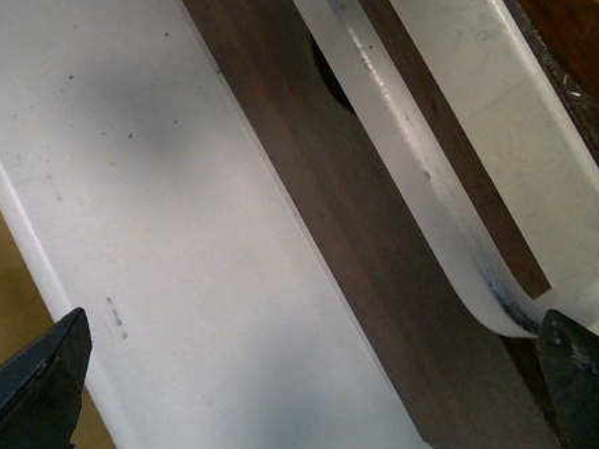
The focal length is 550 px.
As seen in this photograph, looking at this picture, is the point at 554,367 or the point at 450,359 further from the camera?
the point at 450,359

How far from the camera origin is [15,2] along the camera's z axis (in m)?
0.257

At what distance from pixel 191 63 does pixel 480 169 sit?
189 mm

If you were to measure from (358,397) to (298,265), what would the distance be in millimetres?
73

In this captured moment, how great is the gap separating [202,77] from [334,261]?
11.8cm

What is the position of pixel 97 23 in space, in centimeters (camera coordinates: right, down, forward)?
(-10.4, -10.3, 26.8)

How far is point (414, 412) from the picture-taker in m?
0.276

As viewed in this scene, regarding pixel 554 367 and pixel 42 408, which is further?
pixel 554 367

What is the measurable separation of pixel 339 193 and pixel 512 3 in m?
0.116

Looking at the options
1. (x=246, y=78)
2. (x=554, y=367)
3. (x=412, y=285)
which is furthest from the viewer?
(x=246, y=78)

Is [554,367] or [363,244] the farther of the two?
[363,244]

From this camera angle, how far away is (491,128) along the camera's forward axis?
132 mm

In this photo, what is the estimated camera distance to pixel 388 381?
0.285m

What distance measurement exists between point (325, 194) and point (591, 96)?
13.2cm

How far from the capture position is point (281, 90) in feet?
0.742

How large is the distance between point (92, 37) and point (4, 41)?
4.2cm

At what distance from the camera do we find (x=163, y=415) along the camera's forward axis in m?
0.247

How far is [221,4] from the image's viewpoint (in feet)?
0.778

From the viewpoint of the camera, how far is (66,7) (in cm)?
26.5

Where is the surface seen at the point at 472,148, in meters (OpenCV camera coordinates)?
(0.043, -0.019, 0.138)

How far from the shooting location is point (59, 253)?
0.245 m

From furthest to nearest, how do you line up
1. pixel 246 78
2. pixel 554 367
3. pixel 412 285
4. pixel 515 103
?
1. pixel 246 78
2. pixel 412 285
3. pixel 515 103
4. pixel 554 367

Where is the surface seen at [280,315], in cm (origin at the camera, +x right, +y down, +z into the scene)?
(-1.0, 4.5, 27.3)
